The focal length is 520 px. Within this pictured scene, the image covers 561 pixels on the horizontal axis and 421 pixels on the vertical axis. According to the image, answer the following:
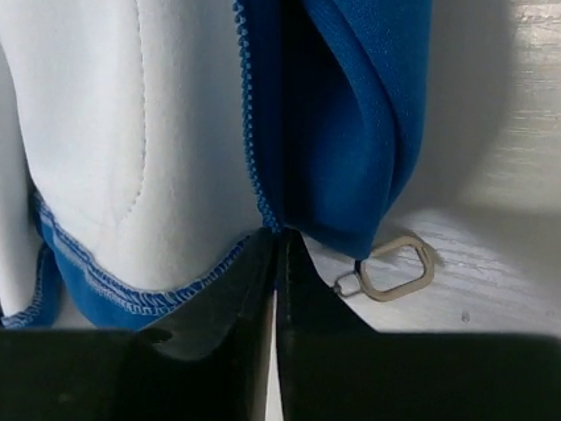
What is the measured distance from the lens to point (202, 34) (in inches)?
4.83

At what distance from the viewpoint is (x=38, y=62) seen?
171mm

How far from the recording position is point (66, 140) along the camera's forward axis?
18.0 cm

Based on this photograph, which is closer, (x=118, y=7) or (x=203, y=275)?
(x=118, y=7)

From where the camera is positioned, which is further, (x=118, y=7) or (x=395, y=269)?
(x=395, y=269)

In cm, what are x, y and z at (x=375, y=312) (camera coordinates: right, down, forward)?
(3.3, 3.5, 18.4)

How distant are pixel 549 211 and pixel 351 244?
5.5cm

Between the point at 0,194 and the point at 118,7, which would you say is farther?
the point at 0,194

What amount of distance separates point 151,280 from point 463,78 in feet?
0.357

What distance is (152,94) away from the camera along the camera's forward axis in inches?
5.16

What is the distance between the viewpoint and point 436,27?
0.466ft

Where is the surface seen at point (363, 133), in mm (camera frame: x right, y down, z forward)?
(20, -19, 125)

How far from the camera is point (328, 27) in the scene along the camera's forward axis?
0.378ft

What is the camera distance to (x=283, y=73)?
13.6 centimetres

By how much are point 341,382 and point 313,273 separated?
3.01 inches

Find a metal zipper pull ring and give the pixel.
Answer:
(392, 268)

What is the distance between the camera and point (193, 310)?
0.089 m

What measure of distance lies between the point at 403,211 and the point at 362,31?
0.070 metres
